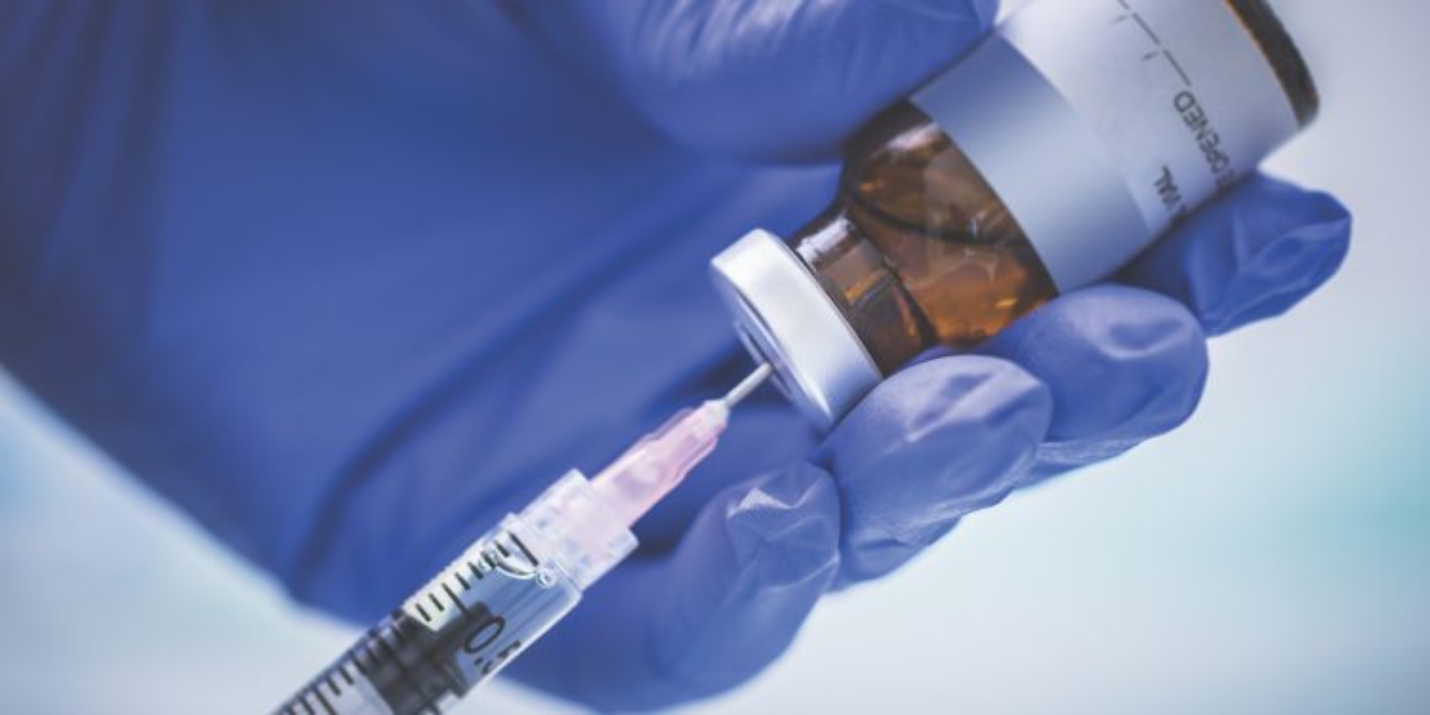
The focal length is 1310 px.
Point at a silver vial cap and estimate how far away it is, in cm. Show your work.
Location: (794, 326)
Endpoints: (735, 243), (851, 408)
Size in pixels = √((851 − 735)² + (408 − 243)²) = 202 px
Actual size ≈ 2.0 cm
Depth = focal length × actual size / size in pixels = 1310 × 2.0 / 202 = 13.0 cm
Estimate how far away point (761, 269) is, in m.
0.126
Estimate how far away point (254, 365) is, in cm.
16.4
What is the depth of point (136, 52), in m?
0.149
